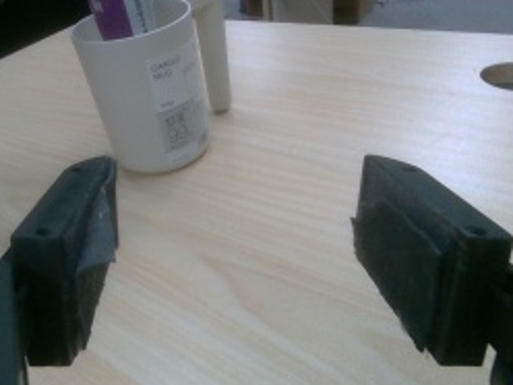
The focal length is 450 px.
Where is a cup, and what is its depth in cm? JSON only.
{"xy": [143, 69], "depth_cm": 25.5}
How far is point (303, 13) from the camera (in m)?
1.83
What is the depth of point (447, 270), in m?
0.07
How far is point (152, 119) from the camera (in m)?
0.27
